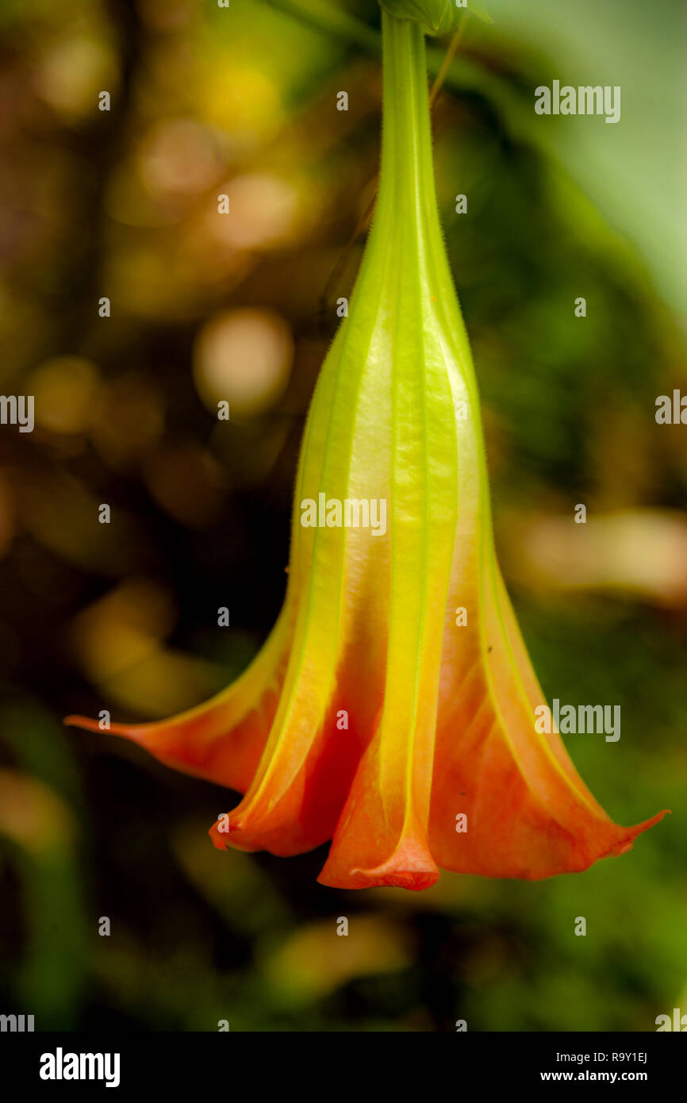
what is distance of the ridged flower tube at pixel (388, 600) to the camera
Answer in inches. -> 10.0 in
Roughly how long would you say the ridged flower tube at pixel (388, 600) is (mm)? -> 200 mm
